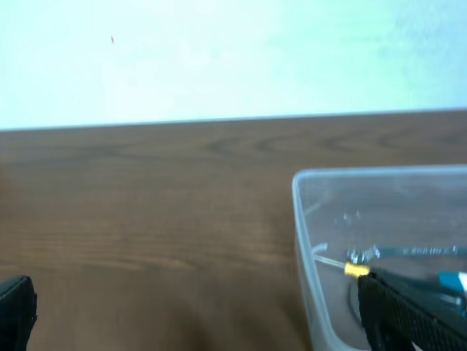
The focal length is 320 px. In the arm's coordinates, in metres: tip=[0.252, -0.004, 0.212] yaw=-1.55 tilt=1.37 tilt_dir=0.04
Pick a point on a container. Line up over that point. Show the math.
Container: pixel (442, 206)
Spot straight below the gripper: below the picture
Offset right in the picture ≈ 0.266 m
Offset up in the picture ≈ 0.219 m
Picture right, in the arm's axes = (cos(yaw), sin(yaw)) = (cos(-1.55), sin(-1.55)) = (0.021, -1.000)
Picture up, in the arm's axes = (-sin(yaw), cos(yaw)) = (1.000, 0.021)
Move = offset right * picture right + offset up * picture up = 0.266 * (0.021, -1.000) + 0.219 * (1.000, 0.021) = (0.225, -0.261) m
New position = tip + move = (0.252, -0.004) + (0.225, -0.261) = (0.477, -0.265) m
Length of the move = sqrt(0.225^2 + (-0.261)^2) = 0.345 m
Lined up before the move (within 0.02 m)? 0.345 >= 0.02, so no
